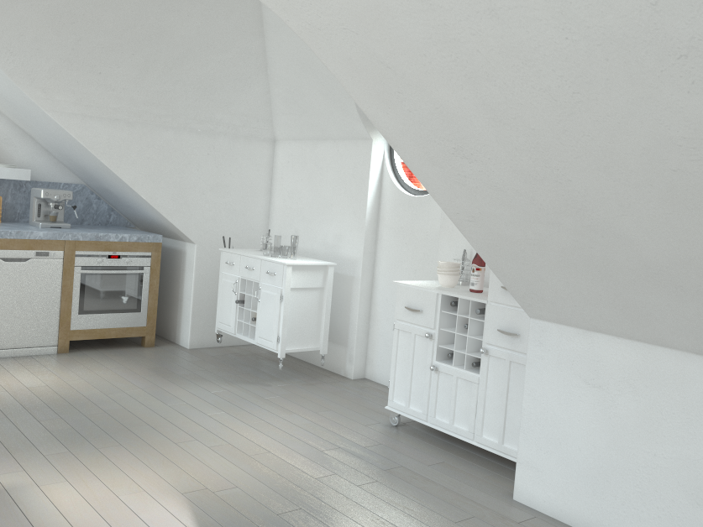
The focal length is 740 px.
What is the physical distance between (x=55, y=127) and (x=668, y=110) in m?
4.94

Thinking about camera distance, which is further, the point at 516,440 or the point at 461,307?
the point at 461,307

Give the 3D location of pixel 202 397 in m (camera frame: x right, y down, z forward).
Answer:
(-1.00, 0.90, 5.06)

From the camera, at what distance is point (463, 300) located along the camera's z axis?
433cm

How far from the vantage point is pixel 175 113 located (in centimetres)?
603

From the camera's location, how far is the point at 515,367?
3.97 m

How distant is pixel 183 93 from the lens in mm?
5874

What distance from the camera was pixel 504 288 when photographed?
399cm

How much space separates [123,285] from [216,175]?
1206mm

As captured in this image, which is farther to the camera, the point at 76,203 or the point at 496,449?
the point at 76,203

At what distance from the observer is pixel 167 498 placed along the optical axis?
3432mm

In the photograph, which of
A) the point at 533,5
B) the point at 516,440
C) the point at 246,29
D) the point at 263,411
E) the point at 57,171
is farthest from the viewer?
the point at 57,171

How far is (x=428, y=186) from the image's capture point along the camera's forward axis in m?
3.06

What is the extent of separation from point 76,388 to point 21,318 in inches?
42.3

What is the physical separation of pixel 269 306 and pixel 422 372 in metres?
1.52

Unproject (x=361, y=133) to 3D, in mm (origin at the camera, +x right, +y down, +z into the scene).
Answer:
(78, -1009, 5708)

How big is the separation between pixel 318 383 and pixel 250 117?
2.35 meters

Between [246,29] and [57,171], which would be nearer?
[246,29]

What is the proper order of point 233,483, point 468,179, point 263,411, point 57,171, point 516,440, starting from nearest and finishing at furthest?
point 468,179
point 233,483
point 516,440
point 263,411
point 57,171

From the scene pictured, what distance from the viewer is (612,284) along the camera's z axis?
2.89 metres

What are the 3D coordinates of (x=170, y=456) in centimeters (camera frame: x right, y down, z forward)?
(-94, 100, 394)

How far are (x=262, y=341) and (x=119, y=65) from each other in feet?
7.56

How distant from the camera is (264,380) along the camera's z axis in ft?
18.4
